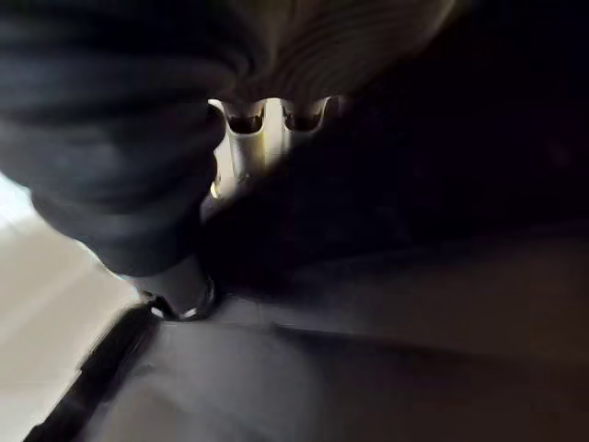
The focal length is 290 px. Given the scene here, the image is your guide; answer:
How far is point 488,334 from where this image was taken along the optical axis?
0.093m

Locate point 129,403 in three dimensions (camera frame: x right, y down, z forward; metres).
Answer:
(-0.060, 0.066, 0.115)

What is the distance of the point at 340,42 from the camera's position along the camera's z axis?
0.079m

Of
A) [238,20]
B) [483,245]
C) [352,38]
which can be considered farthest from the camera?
[483,245]

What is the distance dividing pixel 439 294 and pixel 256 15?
100 mm

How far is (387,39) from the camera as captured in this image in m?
0.083

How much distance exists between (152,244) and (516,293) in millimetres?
118

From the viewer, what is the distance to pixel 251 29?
0.197ft

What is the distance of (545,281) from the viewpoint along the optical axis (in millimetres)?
95

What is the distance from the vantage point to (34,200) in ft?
0.235

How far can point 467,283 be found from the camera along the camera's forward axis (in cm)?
10.2

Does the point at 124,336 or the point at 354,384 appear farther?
the point at 124,336

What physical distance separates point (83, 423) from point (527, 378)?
0.159 meters

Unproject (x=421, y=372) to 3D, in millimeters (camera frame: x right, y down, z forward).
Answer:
(45, 44, 93)

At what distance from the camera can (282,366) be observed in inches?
4.06

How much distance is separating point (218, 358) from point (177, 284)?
3.3cm

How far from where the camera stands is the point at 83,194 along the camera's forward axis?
6.8cm

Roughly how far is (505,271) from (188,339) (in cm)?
12.1

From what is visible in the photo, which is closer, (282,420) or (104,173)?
(104,173)

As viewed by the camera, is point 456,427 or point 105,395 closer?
point 456,427

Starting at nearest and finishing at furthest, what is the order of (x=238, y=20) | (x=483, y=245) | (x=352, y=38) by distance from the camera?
(x=238, y=20) < (x=352, y=38) < (x=483, y=245)

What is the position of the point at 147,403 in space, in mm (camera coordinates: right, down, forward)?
(-51, 65, 112)

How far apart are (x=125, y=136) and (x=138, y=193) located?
16 millimetres
